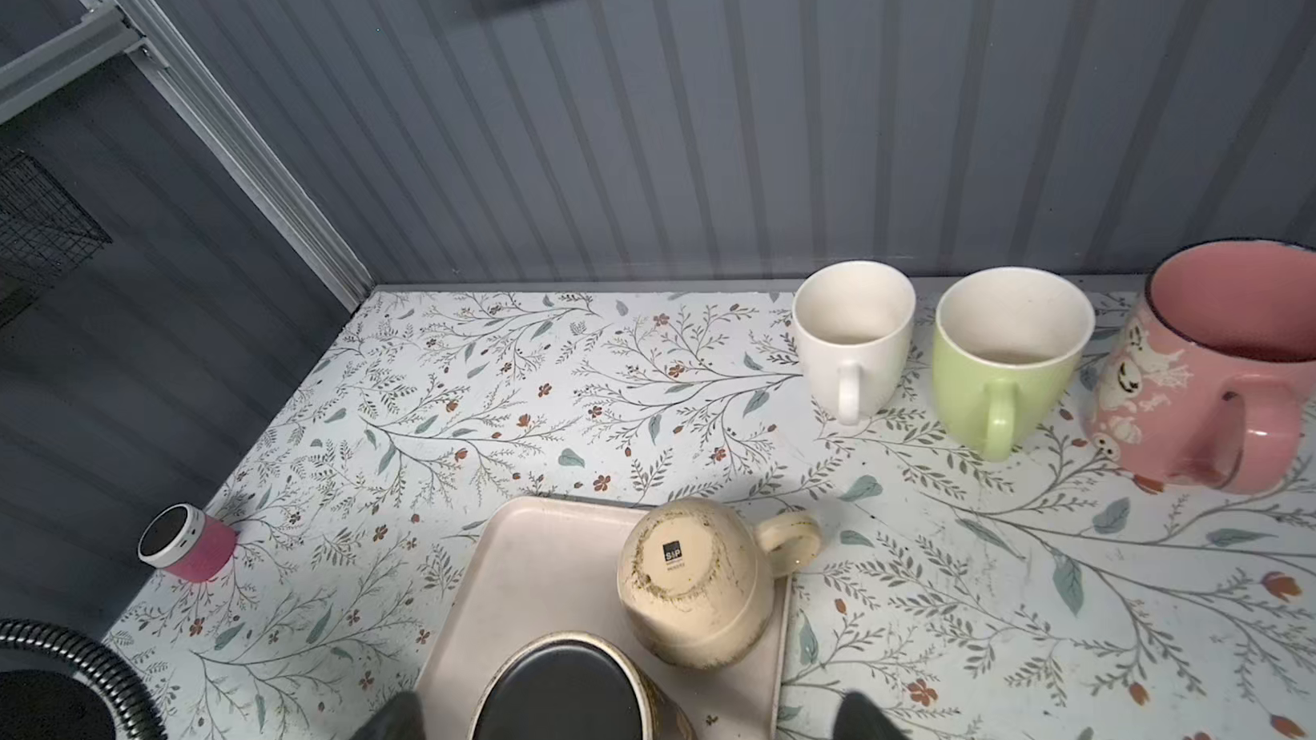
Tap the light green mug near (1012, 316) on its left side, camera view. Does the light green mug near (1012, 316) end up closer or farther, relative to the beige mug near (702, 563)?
Farther
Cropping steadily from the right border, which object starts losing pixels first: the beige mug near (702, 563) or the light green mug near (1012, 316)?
The light green mug
